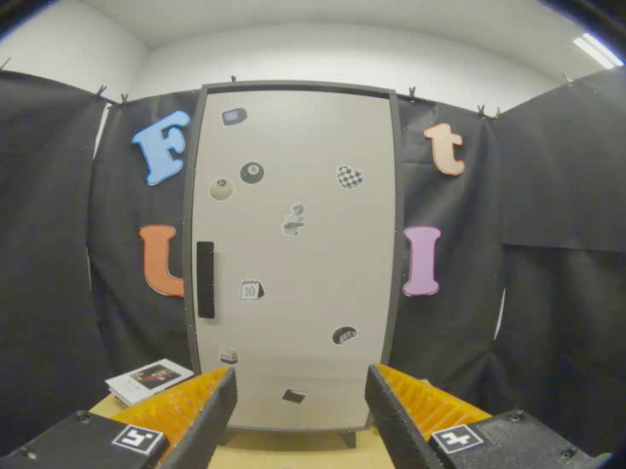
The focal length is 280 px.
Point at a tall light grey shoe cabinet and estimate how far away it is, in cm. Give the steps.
Location: (295, 251)
Endpoints: (192, 255), (393, 263)
Apparent span = √((393 - 192)² + (263 - 255)²) = 201 px
True span ≈ 33.9 cm
Distance from the camera = focal length · true span / apparent span = 280 · 33.9 / 201 = 47.2 cm
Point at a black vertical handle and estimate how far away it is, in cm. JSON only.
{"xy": [205, 280], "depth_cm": 44.2}
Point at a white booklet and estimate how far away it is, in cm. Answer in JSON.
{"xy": [148, 379], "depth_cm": 66.3}
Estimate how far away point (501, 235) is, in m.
0.885
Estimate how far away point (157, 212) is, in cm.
97.4
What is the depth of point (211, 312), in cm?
44.7
